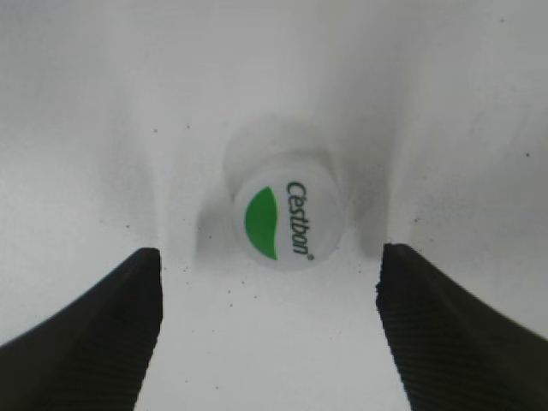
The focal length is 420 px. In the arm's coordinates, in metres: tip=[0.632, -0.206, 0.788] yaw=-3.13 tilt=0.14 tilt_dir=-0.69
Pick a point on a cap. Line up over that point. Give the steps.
Cap: pixel (286, 224)
Going straight down, the gripper lands at: (272, 276)
Offset right in the picture ≈ 0.005 m
Offset up in the picture ≈ 0.022 m
Picture right, in the arm's axes = (cos(yaw), sin(yaw)) = (cos(-3.13), sin(-3.13)) = (-1.000, -0.012)
Picture up, in the arm's axes = (-sin(yaw), cos(yaw)) = (0.012, -1.000)
Move = offset right × picture right + offset up × picture up = 0.005 × (-1.000, -0.012) + 0.022 × (0.012, -1.000) = (-0.005, -0.022) m
New position = tip + move = (0.632, -0.206) + (-0.005, -0.022) = (0.627, -0.228) m
Distance to move = √((-0.005)² + (-0.022)²) = 0.023 m
Already lined up (within 0.02 m)? 0.023 ≥ 0.02, so no
